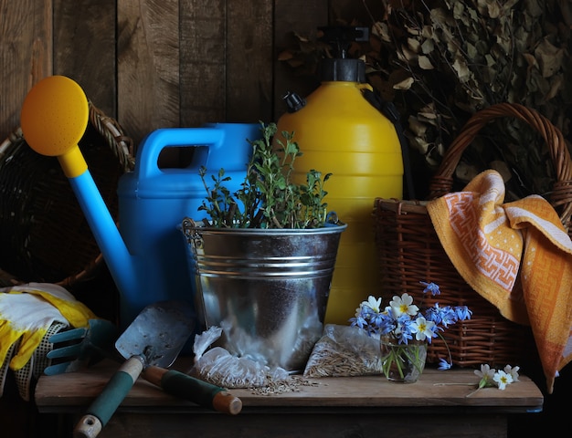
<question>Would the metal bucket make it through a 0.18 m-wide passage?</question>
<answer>nope</answer>
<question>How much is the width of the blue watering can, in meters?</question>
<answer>0.39 m</answer>
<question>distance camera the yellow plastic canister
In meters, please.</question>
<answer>1.79 m</answer>
